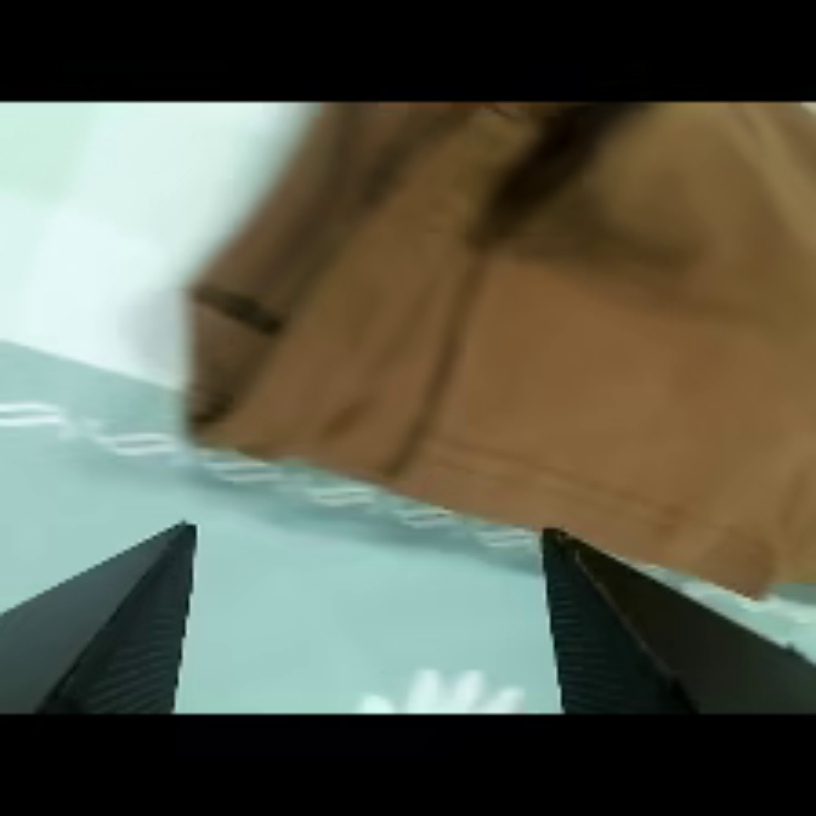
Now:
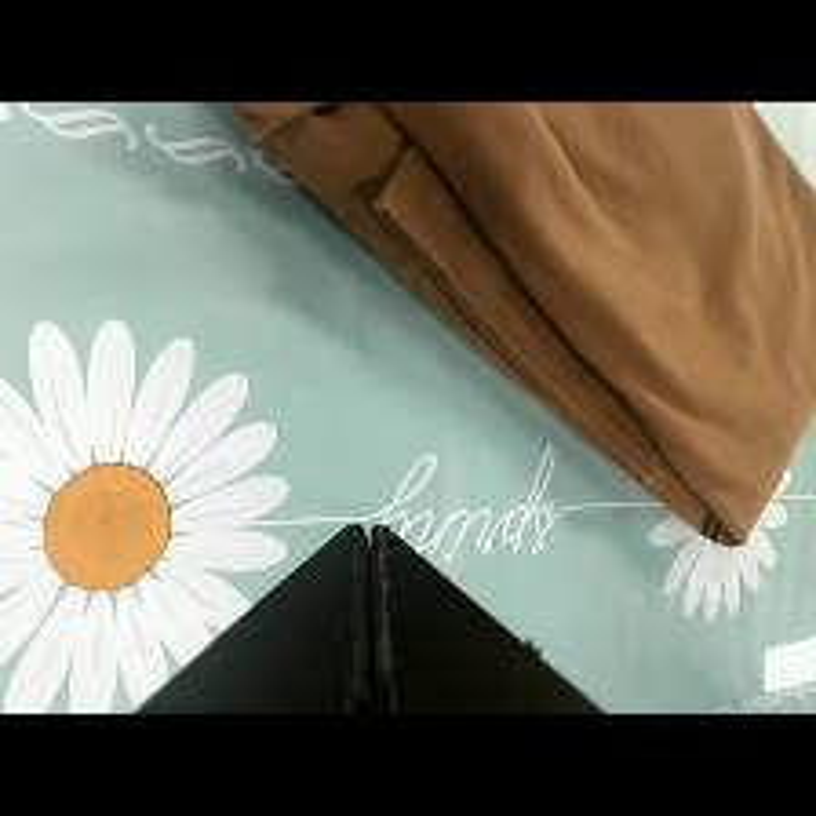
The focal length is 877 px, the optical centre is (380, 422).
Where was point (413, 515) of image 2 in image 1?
out of view
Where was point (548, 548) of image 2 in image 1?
out of view
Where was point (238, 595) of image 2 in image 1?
out of view
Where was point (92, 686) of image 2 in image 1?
out of view
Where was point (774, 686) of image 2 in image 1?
out of view
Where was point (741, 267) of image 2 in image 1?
out of view
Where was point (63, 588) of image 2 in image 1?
out of view
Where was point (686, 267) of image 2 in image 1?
out of view
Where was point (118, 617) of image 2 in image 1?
out of view
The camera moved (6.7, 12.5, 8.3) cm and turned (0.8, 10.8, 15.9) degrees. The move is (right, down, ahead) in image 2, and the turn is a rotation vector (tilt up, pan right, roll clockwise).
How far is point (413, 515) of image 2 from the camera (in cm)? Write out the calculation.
In image 1: out of view, so can't triangulate
Depth ≈ 32.5 cm
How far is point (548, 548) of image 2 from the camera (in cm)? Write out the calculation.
In image 1: out of view, so can't triangulate
Depth ≈ 36.9 cm
